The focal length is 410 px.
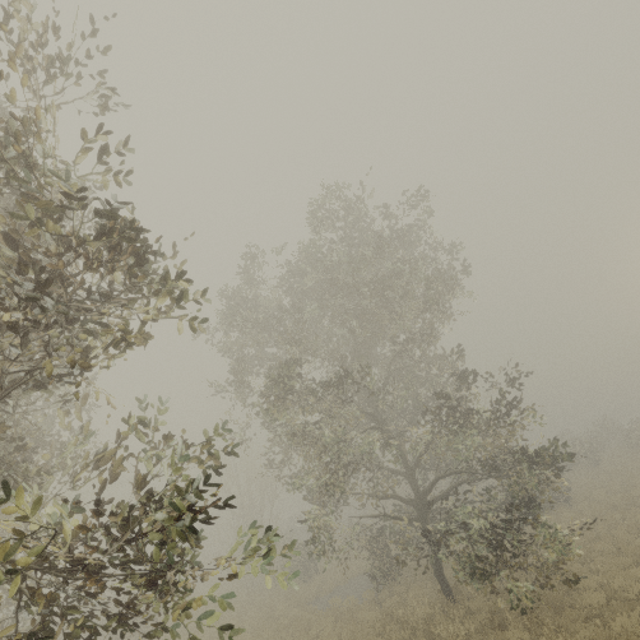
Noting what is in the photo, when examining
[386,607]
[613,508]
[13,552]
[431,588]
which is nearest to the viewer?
[13,552]

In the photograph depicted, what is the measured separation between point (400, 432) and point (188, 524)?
12860 mm

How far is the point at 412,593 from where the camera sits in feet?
53.3

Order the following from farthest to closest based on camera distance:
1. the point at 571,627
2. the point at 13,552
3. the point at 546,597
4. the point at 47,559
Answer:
the point at 546,597
the point at 571,627
the point at 47,559
the point at 13,552

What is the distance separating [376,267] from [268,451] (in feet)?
30.4

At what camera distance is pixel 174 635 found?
5623 mm

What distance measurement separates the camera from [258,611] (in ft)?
75.6

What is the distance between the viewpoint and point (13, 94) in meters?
3.43

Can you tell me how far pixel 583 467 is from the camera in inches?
1305

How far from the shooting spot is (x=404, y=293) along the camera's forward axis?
14.5 meters

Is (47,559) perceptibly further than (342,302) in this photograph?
No

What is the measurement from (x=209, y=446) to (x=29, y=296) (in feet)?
11.2

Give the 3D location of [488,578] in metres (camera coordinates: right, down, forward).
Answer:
(4.55, 7.02, 11.23)

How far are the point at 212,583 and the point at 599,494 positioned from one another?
33.5 m

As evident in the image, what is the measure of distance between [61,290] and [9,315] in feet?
2.16

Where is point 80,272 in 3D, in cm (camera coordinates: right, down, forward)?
(-238, -47, 394)

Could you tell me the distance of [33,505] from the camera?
328cm

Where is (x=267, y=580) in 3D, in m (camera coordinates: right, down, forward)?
(-0.64, 3.11, 4.81)

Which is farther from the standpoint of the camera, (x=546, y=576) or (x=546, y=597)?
(x=546, y=597)

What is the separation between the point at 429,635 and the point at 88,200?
50.6 feet

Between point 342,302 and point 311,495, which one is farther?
point 311,495
